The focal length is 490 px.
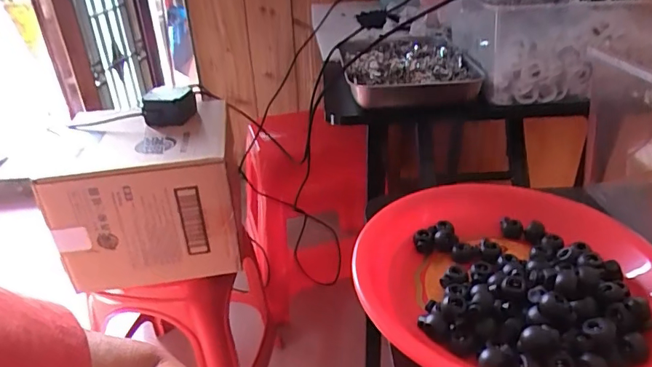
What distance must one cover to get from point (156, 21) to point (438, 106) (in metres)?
1.31

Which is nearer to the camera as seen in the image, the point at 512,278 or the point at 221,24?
the point at 512,278

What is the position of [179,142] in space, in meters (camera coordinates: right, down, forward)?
(-0.239, -0.067, 0.790)

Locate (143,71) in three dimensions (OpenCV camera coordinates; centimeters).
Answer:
(-56.4, -34.6, 150.1)

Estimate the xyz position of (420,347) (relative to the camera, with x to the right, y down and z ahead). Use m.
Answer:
(0.059, 0.103, 0.304)

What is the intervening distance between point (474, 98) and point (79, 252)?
657 millimetres

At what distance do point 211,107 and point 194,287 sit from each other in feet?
1.10

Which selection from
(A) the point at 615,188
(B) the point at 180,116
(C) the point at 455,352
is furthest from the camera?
(B) the point at 180,116

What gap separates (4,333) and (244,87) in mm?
1387

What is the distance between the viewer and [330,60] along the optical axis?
0.83m

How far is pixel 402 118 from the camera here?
28.29 inches

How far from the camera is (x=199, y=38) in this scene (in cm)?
152.0

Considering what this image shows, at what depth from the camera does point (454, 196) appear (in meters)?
0.45

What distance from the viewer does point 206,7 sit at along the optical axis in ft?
4.75

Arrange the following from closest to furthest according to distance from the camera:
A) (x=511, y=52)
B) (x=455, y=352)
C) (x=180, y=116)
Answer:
1. (x=455, y=352)
2. (x=511, y=52)
3. (x=180, y=116)

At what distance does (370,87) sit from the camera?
2.195 ft

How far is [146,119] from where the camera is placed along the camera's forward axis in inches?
33.35

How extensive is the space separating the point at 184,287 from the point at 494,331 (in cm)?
64.0

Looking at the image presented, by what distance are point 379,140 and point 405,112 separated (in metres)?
0.06

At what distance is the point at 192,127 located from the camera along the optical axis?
32.95 inches

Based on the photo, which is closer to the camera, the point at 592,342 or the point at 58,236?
the point at 592,342

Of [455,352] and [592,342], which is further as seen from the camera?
[455,352]

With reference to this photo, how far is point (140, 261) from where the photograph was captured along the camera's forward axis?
0.80 meters
